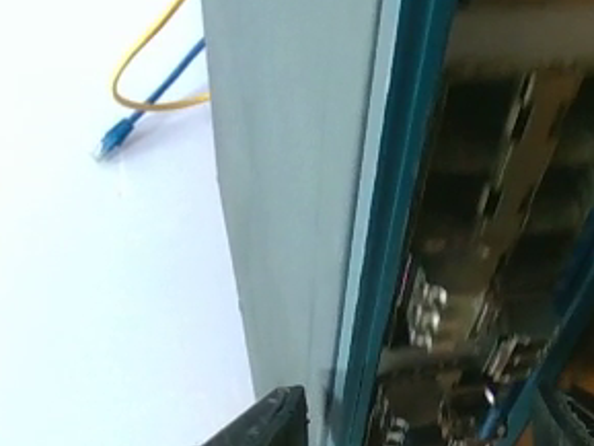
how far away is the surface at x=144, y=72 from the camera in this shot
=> 73.1 centimeters.
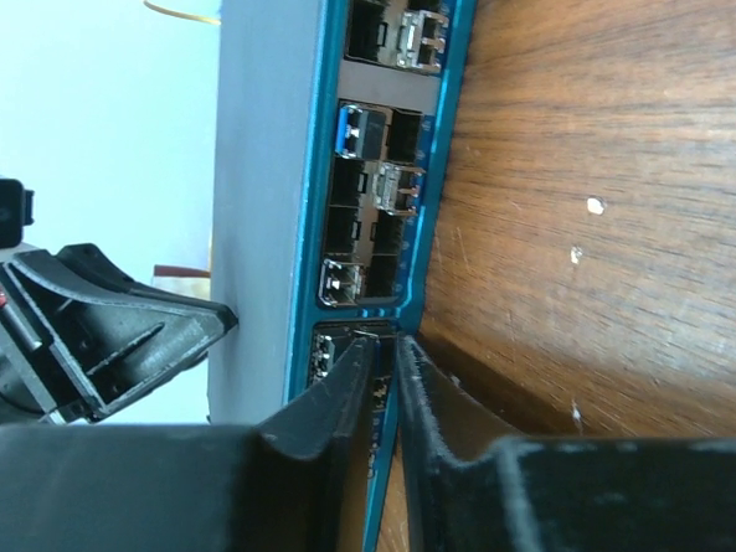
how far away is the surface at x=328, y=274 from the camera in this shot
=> 14.1 centimeters.
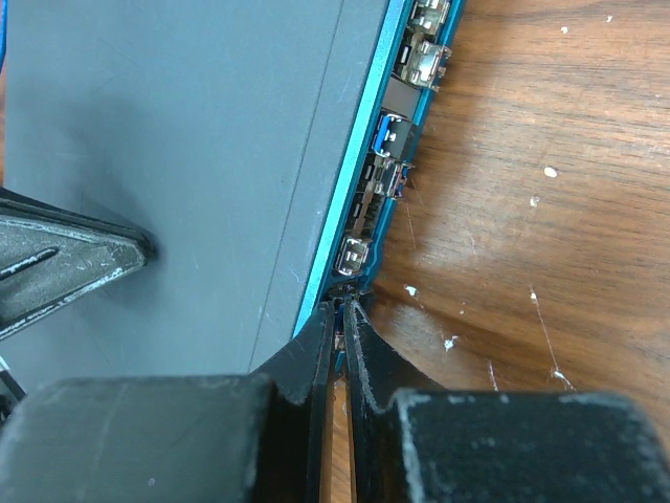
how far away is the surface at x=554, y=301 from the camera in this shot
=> 13.9 centimeters.
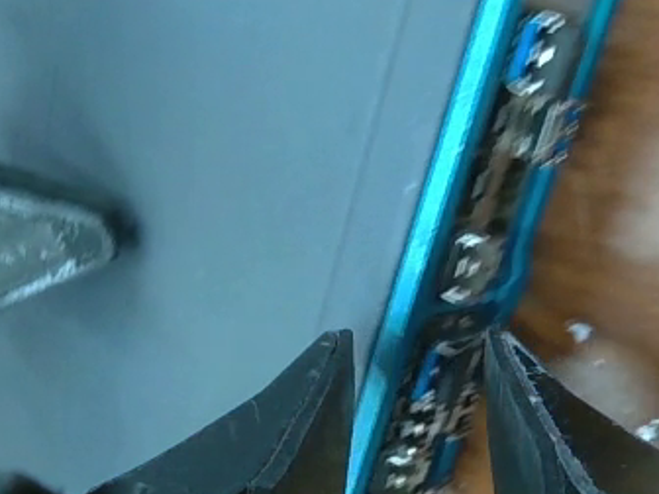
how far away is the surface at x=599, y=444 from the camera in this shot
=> 8.5 centimeters.
